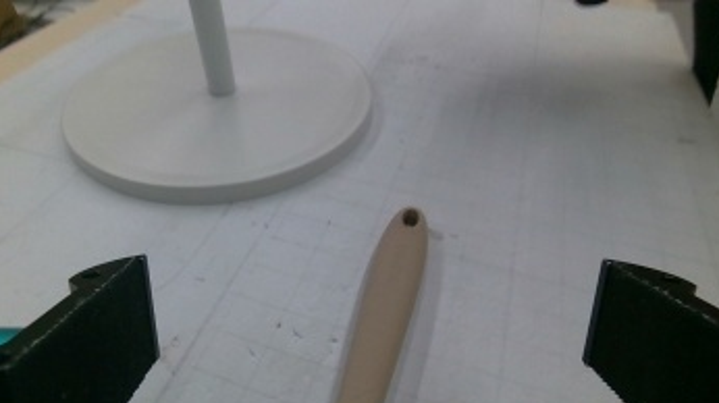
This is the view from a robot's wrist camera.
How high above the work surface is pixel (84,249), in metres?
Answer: 0.000 m
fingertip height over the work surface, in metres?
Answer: 0.083 m
